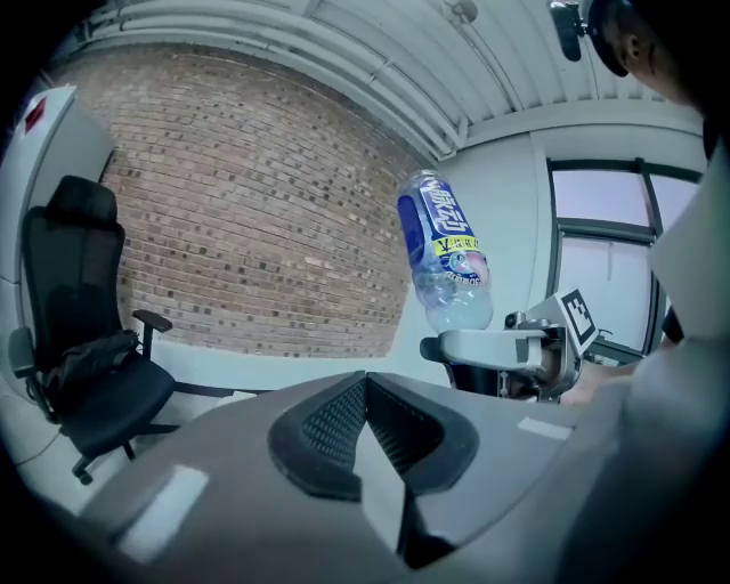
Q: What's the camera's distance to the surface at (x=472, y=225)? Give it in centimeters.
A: Seen from the camera, the surface at (x=472, y=225) lies at a depth of 129.1 centimeters.
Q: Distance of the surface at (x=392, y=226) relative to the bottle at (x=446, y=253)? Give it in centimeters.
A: Measured in 3D, the distance from the bottle at (x=446, y=253) to the surface at (x=392, y=226) is 144.4 centimeters.
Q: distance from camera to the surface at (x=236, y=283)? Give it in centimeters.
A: The distance from the camera to the surface at (x=236, y=283) is 91.2 centimeters.
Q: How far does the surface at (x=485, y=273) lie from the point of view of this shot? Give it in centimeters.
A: The scene depth at the surface at (x=485, y=273) is 14.6 centimeters.
